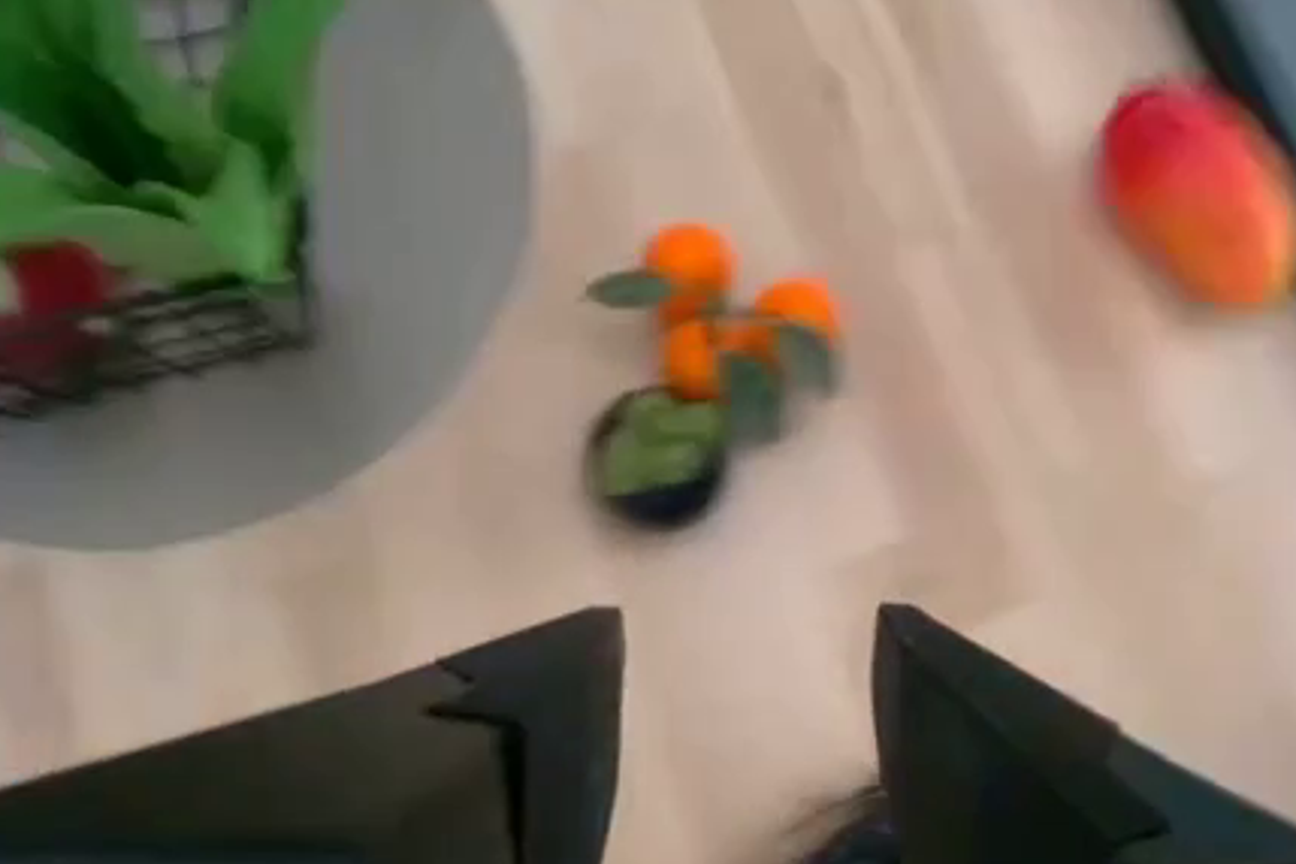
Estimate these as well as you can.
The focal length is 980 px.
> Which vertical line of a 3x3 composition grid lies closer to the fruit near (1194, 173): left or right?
Right
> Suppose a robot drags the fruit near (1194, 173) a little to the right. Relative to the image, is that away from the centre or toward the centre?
Away from the centre
